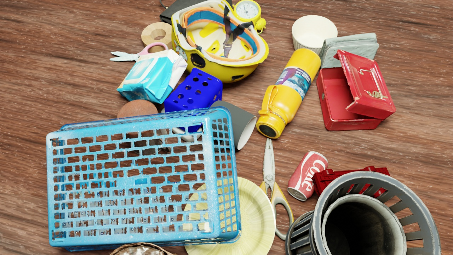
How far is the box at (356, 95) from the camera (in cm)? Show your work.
Edge pixels: (342, 50), (342, 130)
True size ≈ 18.7 cm
Size in pixels = 130 - 50 = 80 px
Focal length ≈ 320 px
Distance from the camera = focal length * true size / size in pixels = 320 * 18.7 / 80 = 74.8 cm
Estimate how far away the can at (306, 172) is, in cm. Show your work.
Edge pixels: (320, 153), (294, 197)
True size ≈ 10.7 cm
Size in pixels = sqrt((320 - 294)^2 + (197 - 153)^2) = 51 px
Distance from the camera = focal length * true size / size in pixels = 320 * 10.7 / 51 = 67.1 cm
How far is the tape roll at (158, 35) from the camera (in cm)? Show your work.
Edge pixels: (140, 37), (171, 37)
True size ≈ 8.5 cm
Size in pixels = 171 - 140 = 31 px
Distance from the camera = focal length * true size / size in pixels = 320 * 8.5 / 31 = 87.7 cm
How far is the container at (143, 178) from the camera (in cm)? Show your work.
Edge pixels: (46, 178), (237, 178)
True size ≈ 35.1 cm
Size in pixels = 237 - 46 = 191 px
Distance from the camera = focal length * true size / size in pixels = 320 * 35.1 / 191 = 58.8 cm
